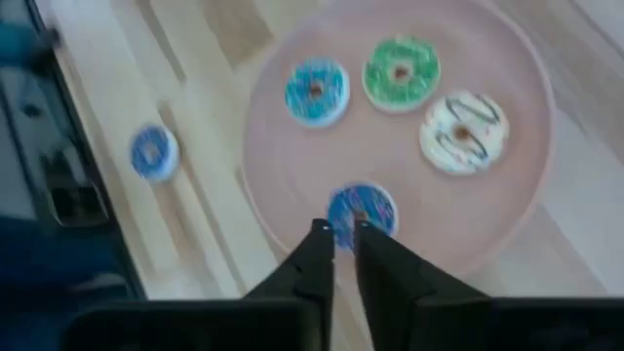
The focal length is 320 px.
With the camera turning rightward, would whatever is at the centre of the current view leave the shot earlier or later than the plate near [464, 213]? Answer: Earlier
To blur out the part of the plate near [464, 213] for privacy, which half of the image can stay sharp, left or right? Answer: Left
